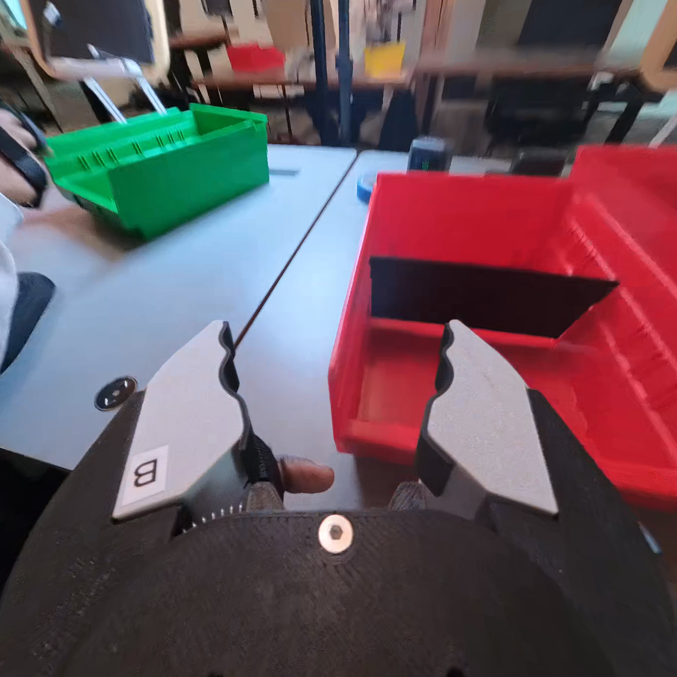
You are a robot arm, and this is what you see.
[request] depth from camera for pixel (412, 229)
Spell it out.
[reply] three hundred fifty-two millimetres
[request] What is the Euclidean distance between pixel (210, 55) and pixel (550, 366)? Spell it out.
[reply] two thousand six hundred eighty-three millimetres
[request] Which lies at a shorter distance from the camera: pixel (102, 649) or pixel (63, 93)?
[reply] pixel (102, 649)
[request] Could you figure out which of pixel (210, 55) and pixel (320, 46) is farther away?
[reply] pixel (210, 55)
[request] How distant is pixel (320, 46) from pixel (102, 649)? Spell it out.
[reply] one thousand six hundred fifty-seven millimetres
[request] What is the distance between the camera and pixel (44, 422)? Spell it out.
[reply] two hundred forty millimetres
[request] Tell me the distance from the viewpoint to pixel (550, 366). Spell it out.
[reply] two hundred sixty-six millimetres
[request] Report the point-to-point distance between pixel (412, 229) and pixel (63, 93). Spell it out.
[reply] four thousand five hundred forty-four millimetres
